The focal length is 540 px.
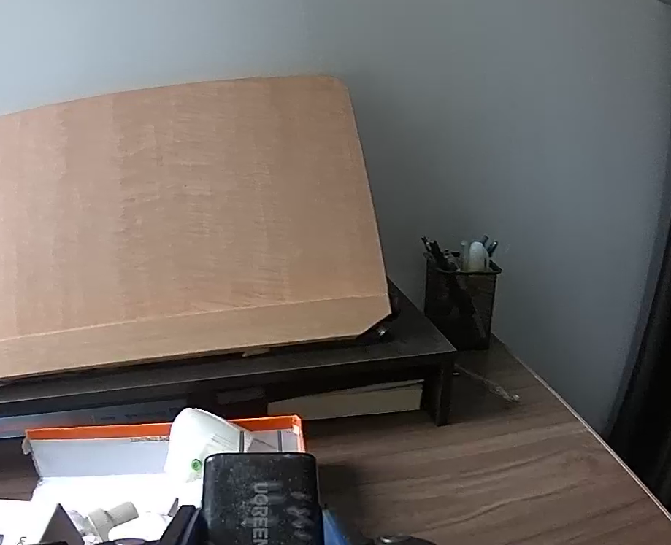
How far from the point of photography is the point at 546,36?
623 millimetres

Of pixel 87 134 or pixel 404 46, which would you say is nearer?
pixel 87 134

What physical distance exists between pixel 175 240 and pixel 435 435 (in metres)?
0.288

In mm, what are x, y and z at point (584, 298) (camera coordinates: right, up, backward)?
(374, -23, -757)

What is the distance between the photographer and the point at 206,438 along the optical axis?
0.356m

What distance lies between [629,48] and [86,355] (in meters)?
0.786

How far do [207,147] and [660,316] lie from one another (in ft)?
2.181

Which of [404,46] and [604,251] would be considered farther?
[604,251]

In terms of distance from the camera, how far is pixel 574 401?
81.7 cm

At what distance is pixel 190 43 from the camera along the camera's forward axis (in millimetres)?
536

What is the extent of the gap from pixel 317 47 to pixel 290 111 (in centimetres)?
10.5

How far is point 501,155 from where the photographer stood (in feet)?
2.163

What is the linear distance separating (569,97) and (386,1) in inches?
10.67

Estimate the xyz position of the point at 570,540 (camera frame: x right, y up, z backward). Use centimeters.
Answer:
(18.1, -18.4, -33.9)

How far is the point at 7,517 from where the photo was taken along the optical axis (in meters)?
0.155

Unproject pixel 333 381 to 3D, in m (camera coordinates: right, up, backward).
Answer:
(-0.001, -0.095, -0.467)

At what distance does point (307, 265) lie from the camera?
0.485m

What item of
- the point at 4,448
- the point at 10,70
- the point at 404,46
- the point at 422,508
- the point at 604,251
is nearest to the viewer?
the point at 422,508

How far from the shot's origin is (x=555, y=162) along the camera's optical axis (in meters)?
0.679

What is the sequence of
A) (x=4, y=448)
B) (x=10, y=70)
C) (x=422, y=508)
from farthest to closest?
(x=10, y=70), (x=4, y=448), (x=422, y=508)

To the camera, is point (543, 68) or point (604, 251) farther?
point (604, 251)

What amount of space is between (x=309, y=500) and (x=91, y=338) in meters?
0.346

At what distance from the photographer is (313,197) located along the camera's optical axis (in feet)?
1.653
